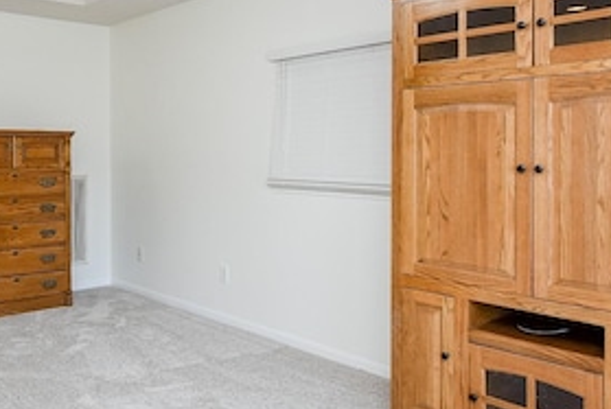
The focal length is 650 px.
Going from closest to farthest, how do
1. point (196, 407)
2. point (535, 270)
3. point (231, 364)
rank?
point (535, 270) < point (196, 407) < point (231, 364)

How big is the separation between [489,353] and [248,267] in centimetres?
207

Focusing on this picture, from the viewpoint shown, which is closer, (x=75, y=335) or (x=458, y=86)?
(x=458, y=86)

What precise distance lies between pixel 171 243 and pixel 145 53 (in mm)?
1598

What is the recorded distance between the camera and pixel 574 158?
251cm

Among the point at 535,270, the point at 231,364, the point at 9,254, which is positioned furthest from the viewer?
the point at 9,254

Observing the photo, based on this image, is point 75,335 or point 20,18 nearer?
point 75,335

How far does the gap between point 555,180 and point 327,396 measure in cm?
155

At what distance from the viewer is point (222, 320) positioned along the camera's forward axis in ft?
15.3

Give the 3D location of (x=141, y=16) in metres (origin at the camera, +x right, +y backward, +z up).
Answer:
(-1.38, -5.21, 1.58)

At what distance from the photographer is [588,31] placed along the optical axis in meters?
2.46

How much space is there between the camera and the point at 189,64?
190 inches

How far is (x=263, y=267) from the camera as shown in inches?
173

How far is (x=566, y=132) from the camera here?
2516mm

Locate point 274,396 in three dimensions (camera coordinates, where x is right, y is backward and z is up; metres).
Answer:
(-0.18, -3.34, -0.95)

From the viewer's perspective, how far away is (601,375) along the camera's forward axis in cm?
248

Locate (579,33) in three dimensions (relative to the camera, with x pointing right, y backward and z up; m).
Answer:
(0.91, -2.48, 0.60)

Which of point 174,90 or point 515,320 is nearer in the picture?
point 515,320

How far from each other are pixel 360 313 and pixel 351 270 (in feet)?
0.81

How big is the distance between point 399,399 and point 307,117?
1766 mm

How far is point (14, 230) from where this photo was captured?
4.49 metres

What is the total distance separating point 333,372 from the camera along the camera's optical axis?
3771mm

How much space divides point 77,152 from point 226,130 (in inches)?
66.5
